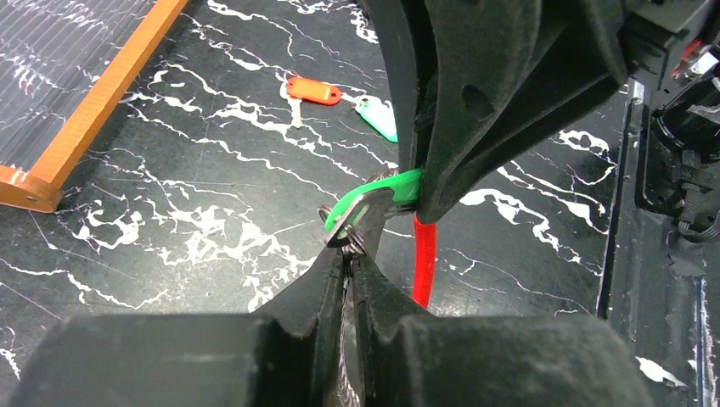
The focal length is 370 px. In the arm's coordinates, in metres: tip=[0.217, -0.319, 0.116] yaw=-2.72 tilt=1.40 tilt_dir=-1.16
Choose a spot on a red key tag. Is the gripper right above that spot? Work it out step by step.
Red key tag: pixel (306, 89)
Going straight down, the gripper lands at: (347, 250)
Error right in the picture ≈ -0.032 m
Error up in the picture ≈ 0.191 m
Picture right, in the arm's axes = (cos(yaw), sin(yaw)) = (cos(-2.72), sin(-2.72)) = (-0.912, -0.409)
Picture up, in the arm's axes = (-sin(yaw), cos(yaw)) = (0.409, -0.912)
Move = error right * picture right + error up * picture up = -0.032 * (-0.912, -0.409) + 0.191 * (0.409, -0.912) = (0.107, -0.161) m
New position = tip + move = (0.217, -0.319) + (0.107, -0.161) = (0.324, -0.480) m
Length of the move = sqrt(0.107^2 + (-0.161)^2) = 0.193 m
Lined up (within 0.02 m)? 0.193 >= 0.02, so no
